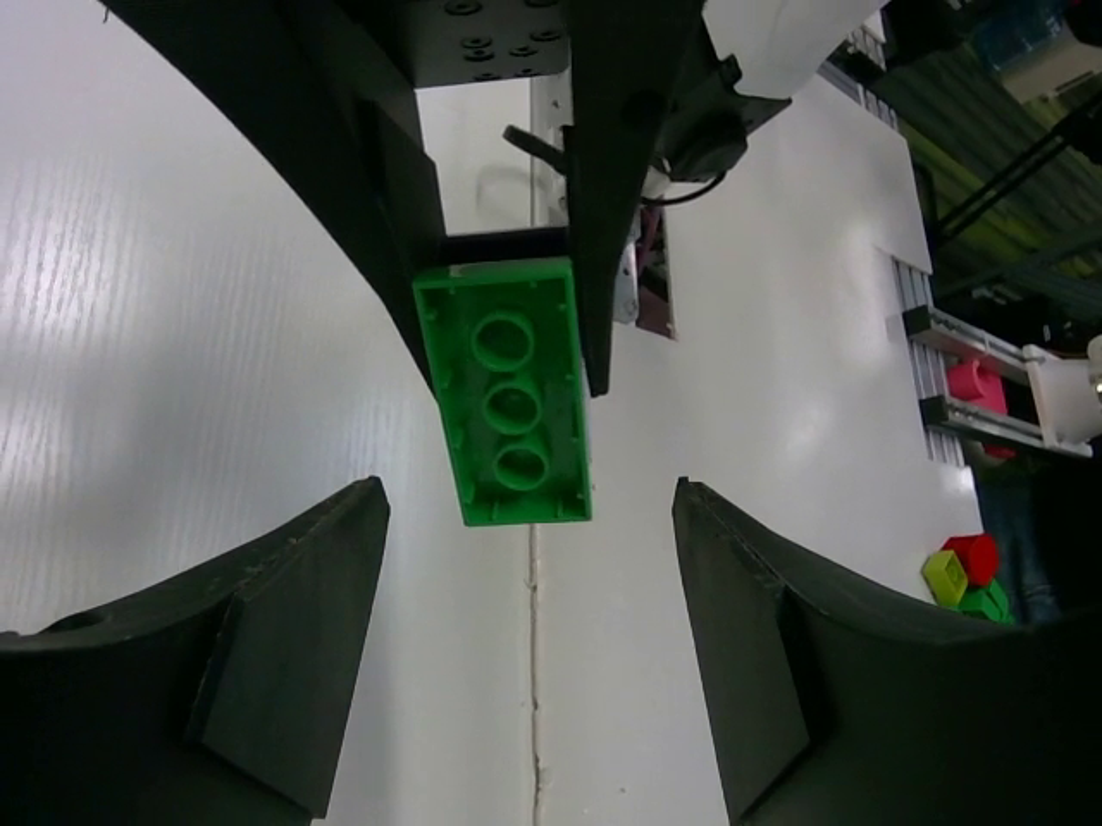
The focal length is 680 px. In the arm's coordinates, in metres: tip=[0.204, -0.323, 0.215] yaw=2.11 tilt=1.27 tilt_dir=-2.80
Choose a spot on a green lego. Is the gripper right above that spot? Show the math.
Green lego: at (500, 322)
Going straight down, the gripper lands at: (477, 515)
Error right in the picture ≈ -0.013 m, after correcting for the viewing angle (in raw pixels, the point is right of the landing spot)
Error up in the picture ≈ 0.035 m
Picture right, in the arm's axes = (cos(yaw), sin(yaw)) = (cos(2.11), sin(2.11)) = (-0.513, 0.858)
Picture up, in the arm's axes = (-sin(yaw), cos(yaw)) = (-0.858, -0.513)
Move = error right * picture right + error up * picture up = -0.013 * (-0.513, 0.858) + 0.035 * (-0.858, -0.513) = (-0.023, -0.029) m
Target = tip + move = (0.204, -0.323) + (-0.023, -0.029) = (0.181, -0.352) m
Length of the move = sqrt((-0.023)^2 + (-0.029)^2) = 0.037 m
Lined up (within 0.02 m)? 0.037 >= 0.02, so no
